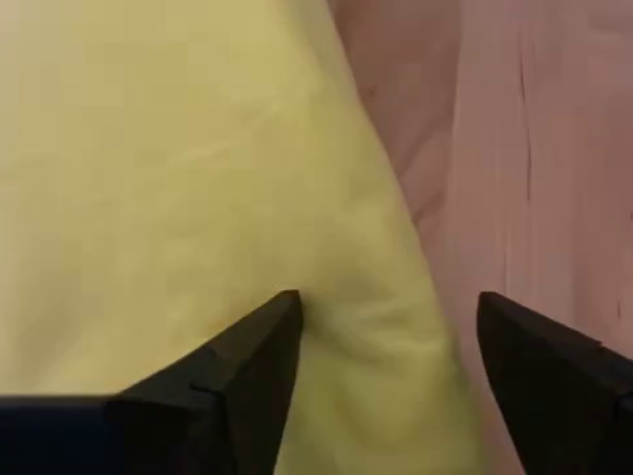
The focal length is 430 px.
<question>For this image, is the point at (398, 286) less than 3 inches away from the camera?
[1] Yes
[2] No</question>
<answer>2</answer>
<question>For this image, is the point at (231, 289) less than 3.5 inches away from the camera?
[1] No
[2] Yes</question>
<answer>1</answer>
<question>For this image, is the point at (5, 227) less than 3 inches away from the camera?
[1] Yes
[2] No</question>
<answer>2</answer>
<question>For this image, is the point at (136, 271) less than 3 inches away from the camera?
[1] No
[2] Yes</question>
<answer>1</answer>
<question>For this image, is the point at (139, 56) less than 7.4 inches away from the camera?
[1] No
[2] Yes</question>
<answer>2</answer>
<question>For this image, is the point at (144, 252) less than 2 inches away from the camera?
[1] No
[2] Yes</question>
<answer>1</answer>
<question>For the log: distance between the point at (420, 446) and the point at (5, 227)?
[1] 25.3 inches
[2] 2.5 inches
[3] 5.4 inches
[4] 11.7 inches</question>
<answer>3</answer>
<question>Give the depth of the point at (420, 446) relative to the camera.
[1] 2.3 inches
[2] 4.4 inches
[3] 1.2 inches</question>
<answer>2</answer>
